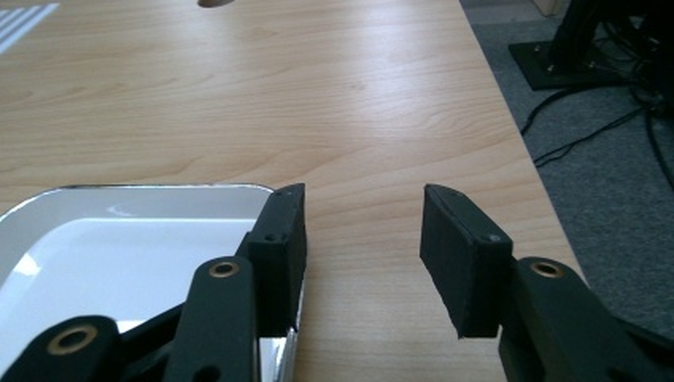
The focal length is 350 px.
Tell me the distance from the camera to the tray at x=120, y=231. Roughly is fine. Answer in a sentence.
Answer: In camera coordinates, the tray at x=120, y=231 has a depth of 18 cm.
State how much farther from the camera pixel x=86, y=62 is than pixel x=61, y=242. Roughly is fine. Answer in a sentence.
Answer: Taking pixel x=61, y=242 as the reference, pixel x=86, y=62 is farther away by 15 cm.
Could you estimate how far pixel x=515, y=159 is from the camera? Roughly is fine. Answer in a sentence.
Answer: The image puts pixel x=515, y=159 at a depth of 19 cm.
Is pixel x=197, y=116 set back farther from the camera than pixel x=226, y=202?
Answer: yes
